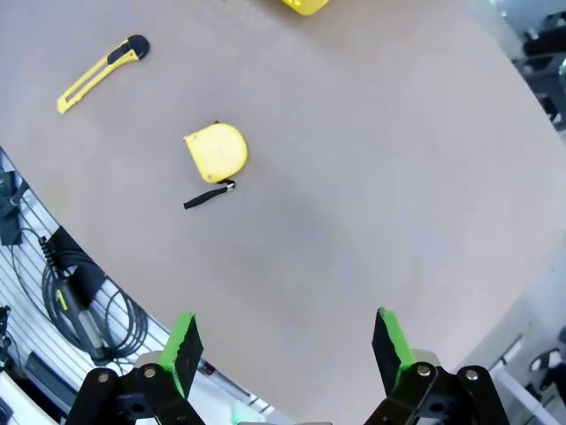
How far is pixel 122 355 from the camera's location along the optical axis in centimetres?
52.5

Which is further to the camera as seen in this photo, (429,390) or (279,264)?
(279,264)

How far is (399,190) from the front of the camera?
0.36 metres

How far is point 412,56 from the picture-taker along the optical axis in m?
0.33

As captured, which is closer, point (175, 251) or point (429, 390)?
point (429, 390)

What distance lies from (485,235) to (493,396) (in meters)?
0.37

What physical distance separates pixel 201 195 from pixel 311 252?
143mm

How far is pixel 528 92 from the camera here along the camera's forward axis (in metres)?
0.34

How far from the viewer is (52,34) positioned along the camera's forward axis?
31.1 centimetres

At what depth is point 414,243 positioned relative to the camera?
1.215 feet

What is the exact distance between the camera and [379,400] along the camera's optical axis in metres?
0.41

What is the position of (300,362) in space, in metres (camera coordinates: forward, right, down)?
(0.391, 0.022, 0.186)

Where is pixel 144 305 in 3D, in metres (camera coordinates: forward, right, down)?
(0.373, -0.177, 0.108)

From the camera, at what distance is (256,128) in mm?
345

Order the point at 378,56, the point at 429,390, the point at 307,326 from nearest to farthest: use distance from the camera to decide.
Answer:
the point at 429,390 → the point at 378,56 → the point at 307,326

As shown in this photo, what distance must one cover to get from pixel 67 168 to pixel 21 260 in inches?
13.71

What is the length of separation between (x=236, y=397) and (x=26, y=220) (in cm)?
54.8

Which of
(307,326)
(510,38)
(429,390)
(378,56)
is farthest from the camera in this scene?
(510,38)

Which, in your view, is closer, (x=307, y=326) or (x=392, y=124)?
(x=392, y=124)

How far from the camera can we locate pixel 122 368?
52.1 centimetres

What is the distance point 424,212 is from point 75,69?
1.591 ft

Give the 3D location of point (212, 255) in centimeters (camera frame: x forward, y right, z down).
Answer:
(36.6, -8.2, 4.1)

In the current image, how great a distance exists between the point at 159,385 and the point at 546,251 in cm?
54.2
